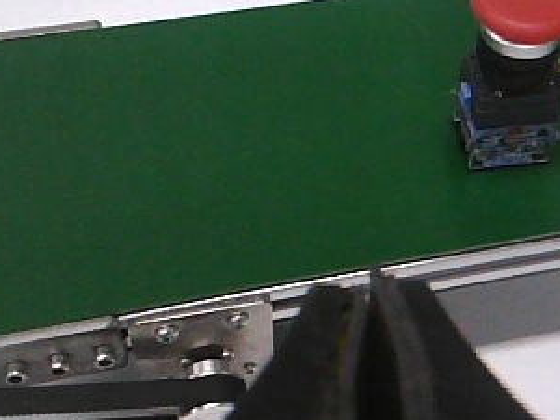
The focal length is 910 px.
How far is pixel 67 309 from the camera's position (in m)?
0.322

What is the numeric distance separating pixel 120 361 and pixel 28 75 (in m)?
0.138

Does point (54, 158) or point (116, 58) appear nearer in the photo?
point (54, 158)

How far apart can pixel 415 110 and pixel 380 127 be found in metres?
0.018

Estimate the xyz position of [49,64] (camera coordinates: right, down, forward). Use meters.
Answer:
(-0.098, -0.063, 0.397)

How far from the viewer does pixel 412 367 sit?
0.095 metres

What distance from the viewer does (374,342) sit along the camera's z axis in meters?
0.112

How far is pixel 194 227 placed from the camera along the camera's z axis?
341 millimetres

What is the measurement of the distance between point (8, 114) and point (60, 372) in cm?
11.7

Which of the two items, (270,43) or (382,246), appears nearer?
(382,246)

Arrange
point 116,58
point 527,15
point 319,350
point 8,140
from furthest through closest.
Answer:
1. point 116,58
2. point 8,140
3. point 527,15
4. point 319,350

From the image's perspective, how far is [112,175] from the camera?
0.359 meters

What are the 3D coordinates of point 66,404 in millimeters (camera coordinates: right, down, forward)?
(-69, 63, 314)

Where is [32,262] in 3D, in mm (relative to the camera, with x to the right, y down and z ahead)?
(-87, 18, 335)

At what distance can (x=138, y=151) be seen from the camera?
1.199ft

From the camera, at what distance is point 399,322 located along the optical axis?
0.106 meters

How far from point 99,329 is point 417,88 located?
16.1cm

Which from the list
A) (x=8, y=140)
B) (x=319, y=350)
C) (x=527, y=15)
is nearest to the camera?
(x=319, y=350)

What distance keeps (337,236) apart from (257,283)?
0.112ft

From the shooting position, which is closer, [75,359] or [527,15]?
[527,15]

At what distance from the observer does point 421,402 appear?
8.7 centimetres

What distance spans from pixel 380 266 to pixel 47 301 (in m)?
0.115

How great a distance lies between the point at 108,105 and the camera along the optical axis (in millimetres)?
382
